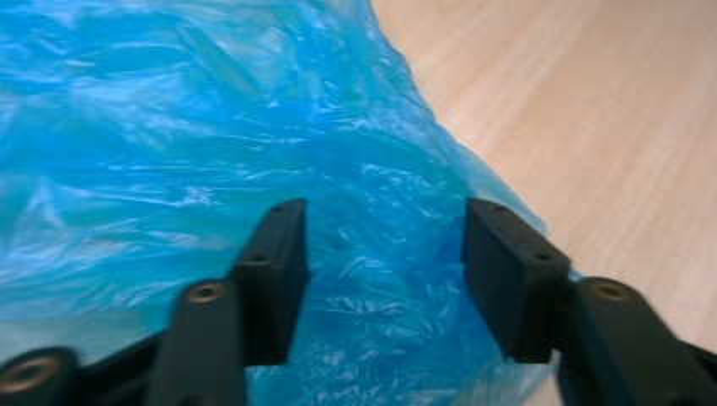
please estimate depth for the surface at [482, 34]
15.9 centimeters
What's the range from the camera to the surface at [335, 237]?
10.8 centimeters
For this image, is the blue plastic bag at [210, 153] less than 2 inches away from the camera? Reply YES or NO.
NO
